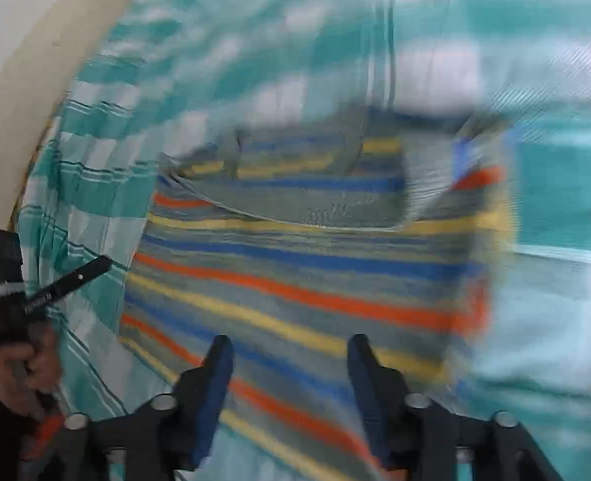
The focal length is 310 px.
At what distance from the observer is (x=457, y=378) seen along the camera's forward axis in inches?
5.19

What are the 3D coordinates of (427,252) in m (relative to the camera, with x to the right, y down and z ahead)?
(0.077, 0.006, 0.168)

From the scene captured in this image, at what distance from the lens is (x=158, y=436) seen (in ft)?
0.197

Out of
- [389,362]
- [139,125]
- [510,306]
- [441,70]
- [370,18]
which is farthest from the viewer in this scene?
[139,125]

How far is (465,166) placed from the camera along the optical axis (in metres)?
0.166

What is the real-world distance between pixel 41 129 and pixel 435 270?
3.463 ft

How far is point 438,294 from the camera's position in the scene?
0.510 ft

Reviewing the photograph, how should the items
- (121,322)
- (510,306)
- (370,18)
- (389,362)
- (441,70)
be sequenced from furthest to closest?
(121,322), (370,18), (441,70), (389,362), (510,306)

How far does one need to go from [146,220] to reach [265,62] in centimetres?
26.7

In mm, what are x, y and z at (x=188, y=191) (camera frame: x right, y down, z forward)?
(-127, -60, 350)

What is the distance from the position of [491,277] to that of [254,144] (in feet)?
0.810

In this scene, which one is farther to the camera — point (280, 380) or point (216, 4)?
point (216, 4)

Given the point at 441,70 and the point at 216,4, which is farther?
the point at 216,4

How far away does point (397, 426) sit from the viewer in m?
0.067

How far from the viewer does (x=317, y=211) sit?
0.227 meters

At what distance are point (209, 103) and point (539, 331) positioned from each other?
17.59 inches

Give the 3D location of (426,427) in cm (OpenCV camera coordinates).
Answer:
(3.3, 4.6, 6.1)

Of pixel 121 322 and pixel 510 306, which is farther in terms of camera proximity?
pixel 121 322

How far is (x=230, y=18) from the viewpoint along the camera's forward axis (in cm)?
49.6

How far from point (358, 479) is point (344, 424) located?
36mm

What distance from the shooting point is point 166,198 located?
378 millimetres

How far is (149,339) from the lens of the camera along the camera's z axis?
0.303 metres

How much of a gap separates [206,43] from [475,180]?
22.55 inches
